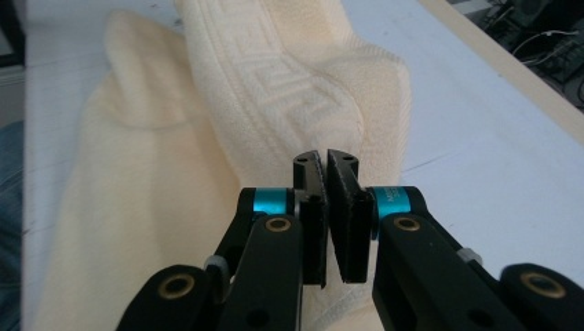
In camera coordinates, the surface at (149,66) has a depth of thirteen inches.
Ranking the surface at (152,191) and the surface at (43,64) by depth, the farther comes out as the surface at (43,64).
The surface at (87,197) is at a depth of nine inches.
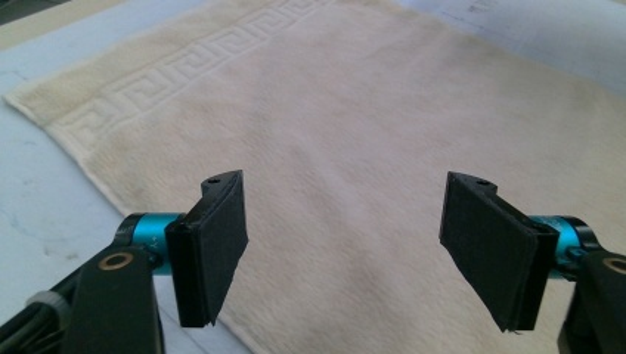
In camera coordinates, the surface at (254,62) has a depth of eleven inches.
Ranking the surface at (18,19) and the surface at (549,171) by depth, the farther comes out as the surface at (18,19).
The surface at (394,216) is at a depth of eight inches.
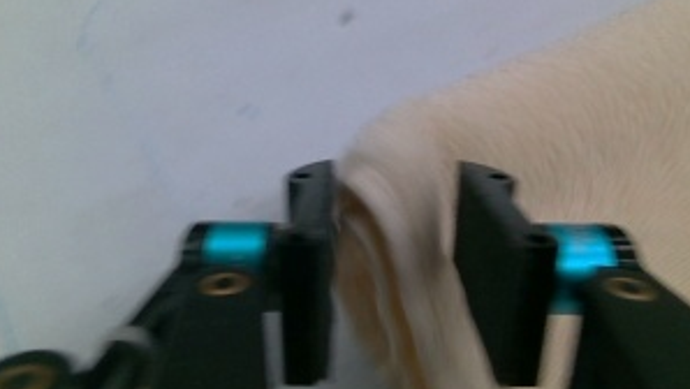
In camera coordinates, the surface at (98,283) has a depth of six inches.
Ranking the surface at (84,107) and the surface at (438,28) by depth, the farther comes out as the surface at (438,28).
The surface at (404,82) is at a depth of seven inches.
